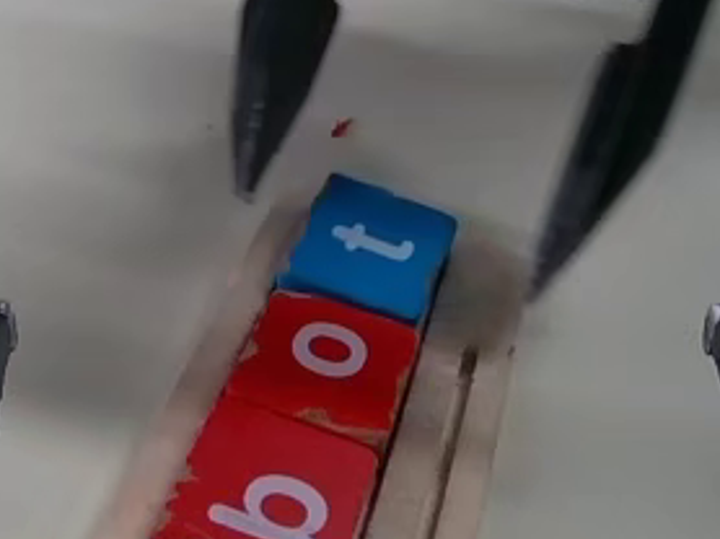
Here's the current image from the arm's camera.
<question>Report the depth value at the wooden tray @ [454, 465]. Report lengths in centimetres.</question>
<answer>17.8 cm</answer>
